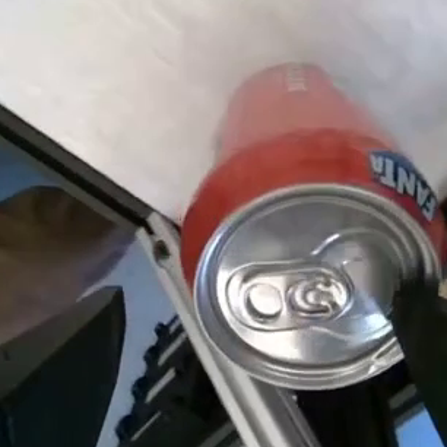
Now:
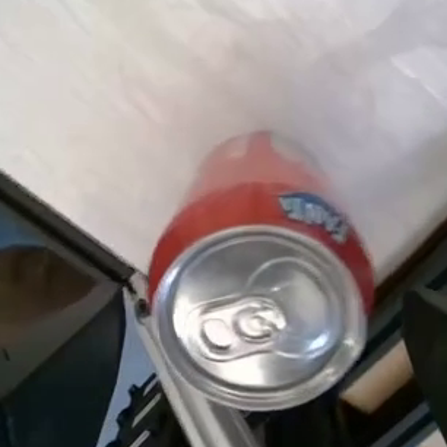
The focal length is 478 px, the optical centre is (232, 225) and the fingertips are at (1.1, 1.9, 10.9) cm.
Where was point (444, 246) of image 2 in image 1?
out of view
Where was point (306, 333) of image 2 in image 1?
[370, 310]
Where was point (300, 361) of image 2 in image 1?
[359, 340]
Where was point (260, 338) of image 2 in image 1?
[316, 313]
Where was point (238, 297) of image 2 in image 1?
[295, 263]
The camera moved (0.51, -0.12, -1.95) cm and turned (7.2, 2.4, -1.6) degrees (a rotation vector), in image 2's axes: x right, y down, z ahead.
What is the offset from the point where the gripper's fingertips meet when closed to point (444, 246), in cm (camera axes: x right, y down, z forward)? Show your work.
In image 1: out of view, so can't triangulate
Depth ≈ 23.9 cm
Right of the camera = (x - centre x) × depth / focal length = (444 - 232) × 23.9 / 478 = 10.6 cm
Down from the camera = (y - centre y) × depth / focal length = (246 - 225) × 23.9 / 478 = 1.1 cm
From the fingertips = (right, down, depth) - fingertips = (10.6, 1.1, 23.9) - (1.1, 1.9, 10.9) = (9.5, -0.8, 13.0) cm
If I closed now, would that point be between the fingertips? no
